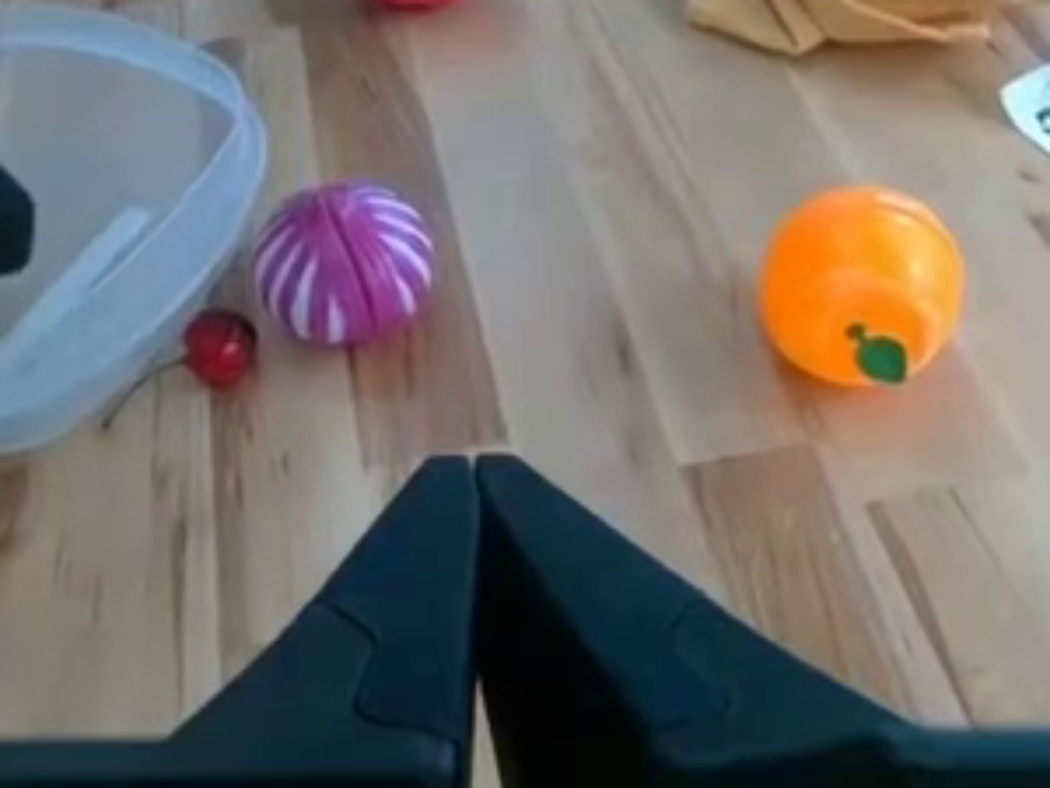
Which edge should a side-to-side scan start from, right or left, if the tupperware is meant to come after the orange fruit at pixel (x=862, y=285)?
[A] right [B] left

A

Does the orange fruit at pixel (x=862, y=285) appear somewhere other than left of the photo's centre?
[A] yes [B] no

A

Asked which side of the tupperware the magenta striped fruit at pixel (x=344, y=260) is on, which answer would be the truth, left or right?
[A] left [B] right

B

